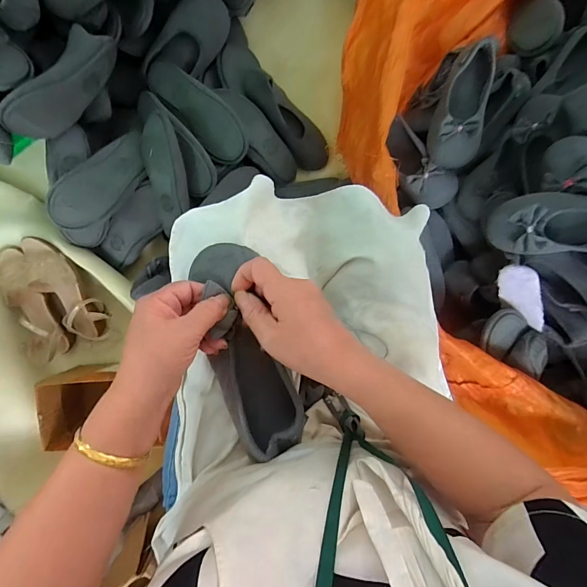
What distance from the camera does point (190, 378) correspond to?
1.337 feet

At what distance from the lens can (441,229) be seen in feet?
2.509

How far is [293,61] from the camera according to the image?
0.859m

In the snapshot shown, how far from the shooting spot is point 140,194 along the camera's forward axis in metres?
0.716

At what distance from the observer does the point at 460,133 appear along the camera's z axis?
2.229ft

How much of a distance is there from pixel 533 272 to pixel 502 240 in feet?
0.246

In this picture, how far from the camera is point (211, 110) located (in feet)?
2.293

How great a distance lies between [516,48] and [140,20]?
80.4cm

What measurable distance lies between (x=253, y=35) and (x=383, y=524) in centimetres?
104.3

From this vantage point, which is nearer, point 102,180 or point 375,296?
point 375,296

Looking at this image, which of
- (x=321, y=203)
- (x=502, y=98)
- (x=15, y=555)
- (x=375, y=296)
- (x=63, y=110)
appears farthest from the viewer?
(x=502, y=98)

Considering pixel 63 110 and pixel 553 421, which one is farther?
pixel 553 421

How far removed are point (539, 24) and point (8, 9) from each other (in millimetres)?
1007

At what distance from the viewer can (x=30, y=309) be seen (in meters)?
0.774

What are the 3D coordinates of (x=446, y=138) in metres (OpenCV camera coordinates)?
(0.295, -0.298, 0.688)

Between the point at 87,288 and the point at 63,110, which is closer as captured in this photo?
the point at 63,110

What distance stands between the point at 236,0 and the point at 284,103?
0.221 m

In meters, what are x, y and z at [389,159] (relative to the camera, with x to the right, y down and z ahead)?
(0.178, -0.249, 0.664)

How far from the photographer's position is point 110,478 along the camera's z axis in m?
0.280

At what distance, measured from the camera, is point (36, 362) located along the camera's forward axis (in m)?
0.765

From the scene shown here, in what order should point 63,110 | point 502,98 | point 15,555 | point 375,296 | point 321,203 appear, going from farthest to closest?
point 502,98
point 63,110
point 321,203
point 375,296
point 15,555

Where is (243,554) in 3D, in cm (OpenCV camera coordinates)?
(-3.1, 16.3, 22.3)

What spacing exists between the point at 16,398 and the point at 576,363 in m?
1.164
